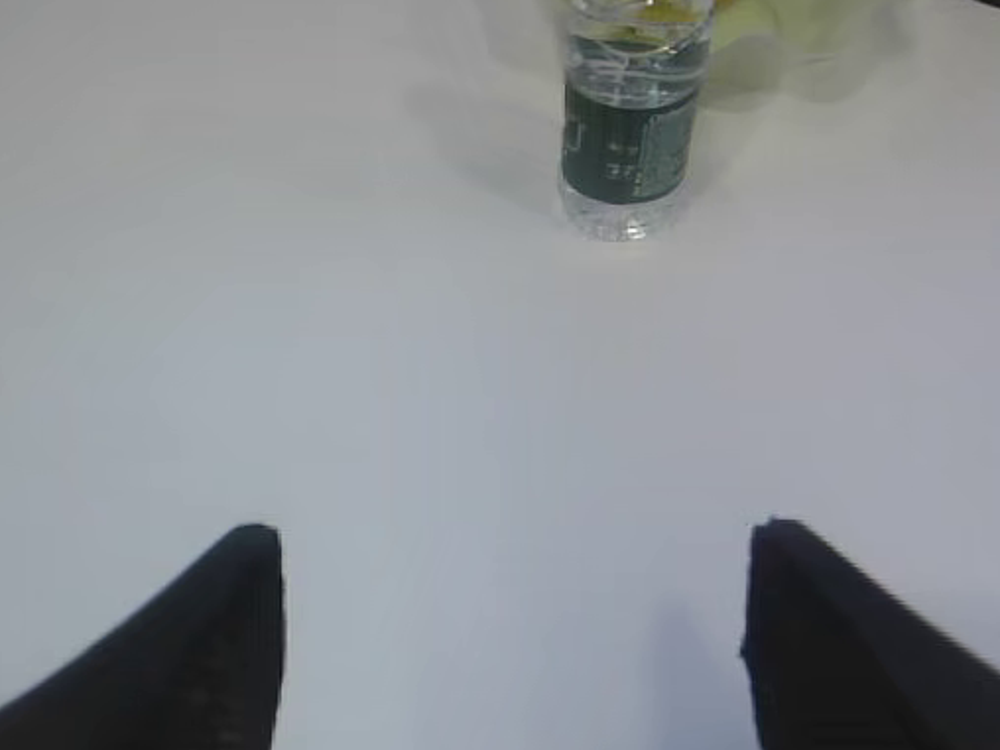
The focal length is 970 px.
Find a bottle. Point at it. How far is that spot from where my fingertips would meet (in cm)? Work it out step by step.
Where the fingertips would meet: at (514, 590), depth ≈ 12.0 cm
Bottle: at (642, 4), depth ≈ 36.9 cm
Ahead = object depth - fingertip depth = 36.9 - 12.0 = 24.9 cm
Right of the fingertips ≈ 5.3 cm
Down from the fingertips ≈ -15.7 cm
Straight-line distance = √(ahead² + right² + down²) = √(24.9² + 5.3² + (-15.7)²) = 29.9 cm
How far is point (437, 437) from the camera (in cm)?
39.8
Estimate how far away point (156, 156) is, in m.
0.508
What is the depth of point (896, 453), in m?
0.391
